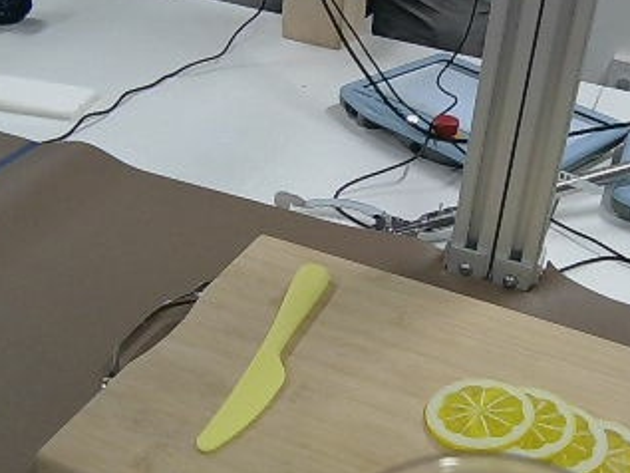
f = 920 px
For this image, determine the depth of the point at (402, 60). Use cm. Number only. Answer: 128.4
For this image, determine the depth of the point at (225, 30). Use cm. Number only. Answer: 133.8
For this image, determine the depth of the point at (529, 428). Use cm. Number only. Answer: 48.9
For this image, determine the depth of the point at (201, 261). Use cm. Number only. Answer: 65.5
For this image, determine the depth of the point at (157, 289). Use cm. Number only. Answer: 62.7
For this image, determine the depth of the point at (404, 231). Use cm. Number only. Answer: 87.2
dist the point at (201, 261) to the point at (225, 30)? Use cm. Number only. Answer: 75.4
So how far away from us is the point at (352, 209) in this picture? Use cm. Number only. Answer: 91.9
